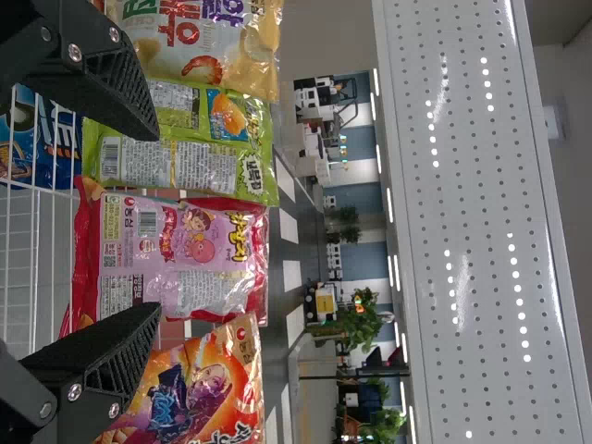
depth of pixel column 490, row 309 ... 42 cm
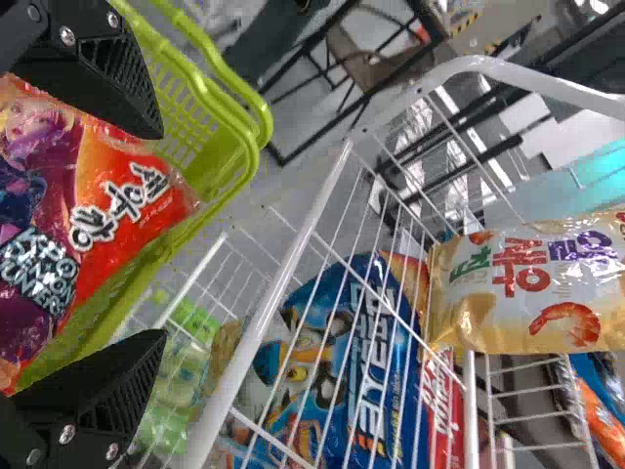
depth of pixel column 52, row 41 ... 9 cm
